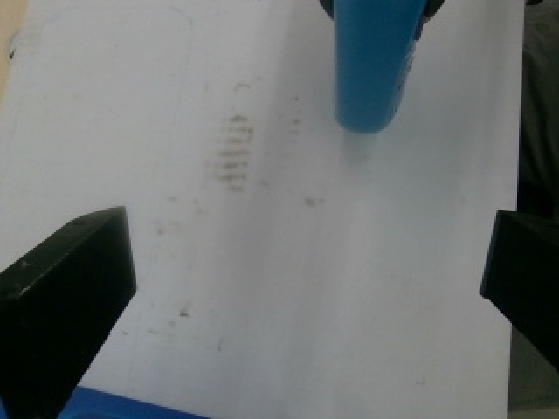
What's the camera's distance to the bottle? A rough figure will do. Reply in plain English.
The bottle appears at a camera distance of 8 inches.
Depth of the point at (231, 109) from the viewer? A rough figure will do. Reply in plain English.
Looking through the camera, the point at (231, 109) is about 14 inches away.
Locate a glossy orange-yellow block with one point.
No glossy orange-yellow block in view, so I can't say.
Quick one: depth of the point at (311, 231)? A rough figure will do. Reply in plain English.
From the lens, the point at (311, 231) is about 13 inches away.
